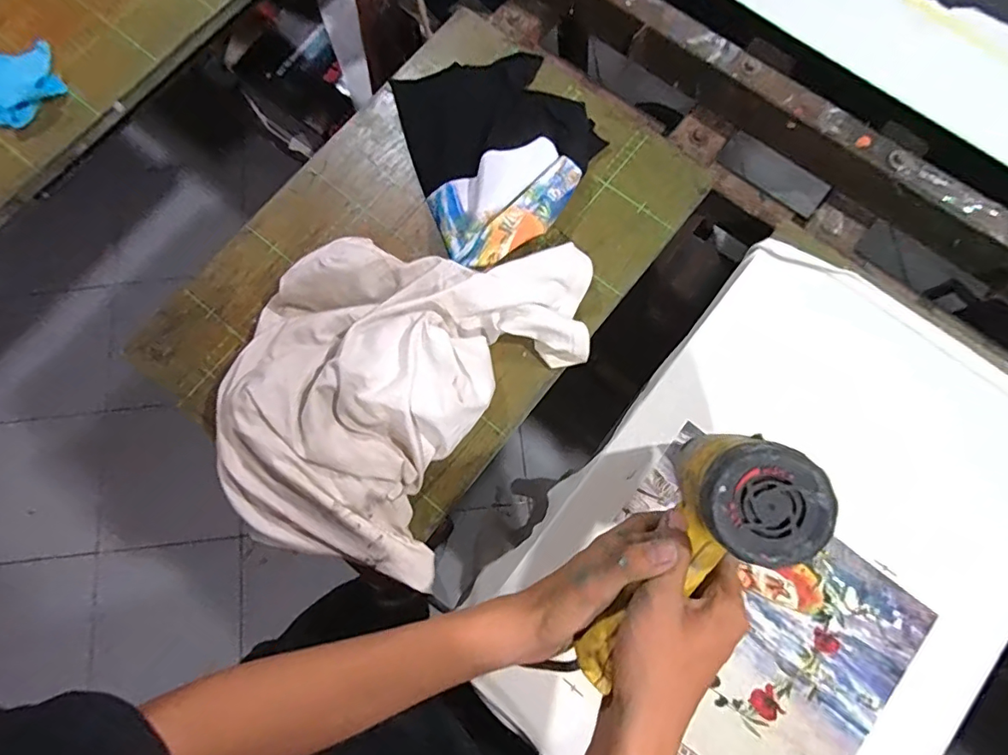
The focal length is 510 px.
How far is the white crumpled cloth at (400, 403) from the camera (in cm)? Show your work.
Edges: (233, 360), (584, 360)
Actual size ≈ 34.6 cm
Size in the image = 584 - 233 = 351 px
Depth = focal length * actual size / size in the image = 510 * 34.6 / 351 = 50.3 cm
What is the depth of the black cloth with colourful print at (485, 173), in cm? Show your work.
Edges: (450, 65), (515, 250)
Actual size ≈ 22.7 cm
Size in the image = sqrt((515 - 450)^2 + (250 - 65)^2) = 196 px
Depth = focal length * actual size / size in the image = 510 * 22.7 / 196 = 59.1 cm
